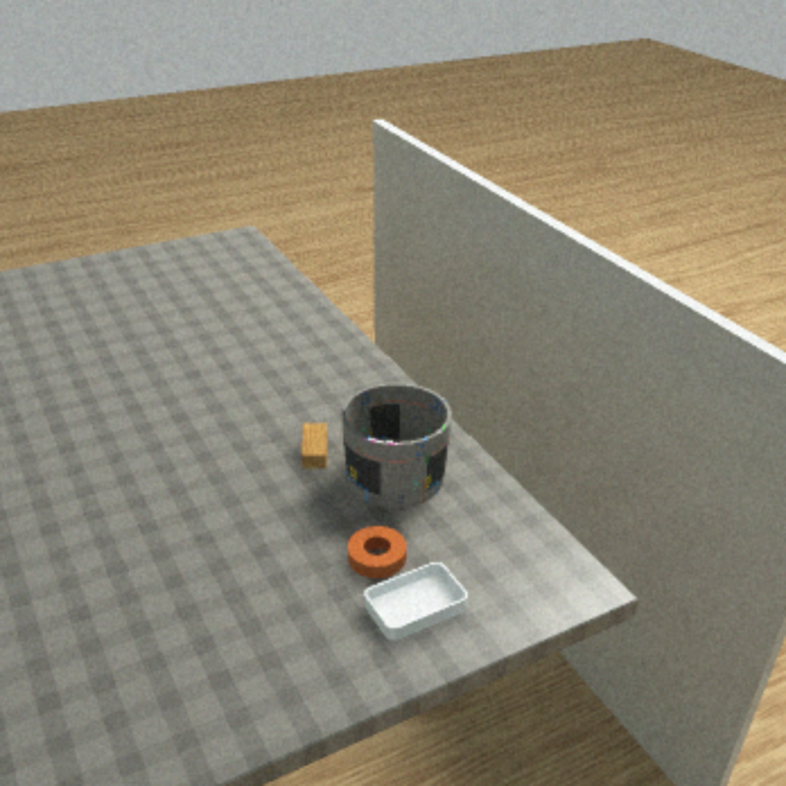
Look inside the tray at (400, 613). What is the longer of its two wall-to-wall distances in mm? 96
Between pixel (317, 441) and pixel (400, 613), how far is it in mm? 309
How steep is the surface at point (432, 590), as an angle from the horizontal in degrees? 1
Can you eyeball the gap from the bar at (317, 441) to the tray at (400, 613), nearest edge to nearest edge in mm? 237
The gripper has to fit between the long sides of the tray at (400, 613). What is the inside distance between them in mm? 62
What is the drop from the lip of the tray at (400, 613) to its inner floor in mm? 17
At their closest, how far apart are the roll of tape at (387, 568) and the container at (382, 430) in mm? 56
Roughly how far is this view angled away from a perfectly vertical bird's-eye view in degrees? 57
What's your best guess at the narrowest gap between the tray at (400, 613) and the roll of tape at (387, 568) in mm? 21
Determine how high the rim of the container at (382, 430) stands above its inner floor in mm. 96
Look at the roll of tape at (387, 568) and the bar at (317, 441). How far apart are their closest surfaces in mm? 150
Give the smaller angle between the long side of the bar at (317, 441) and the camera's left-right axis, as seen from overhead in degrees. 87
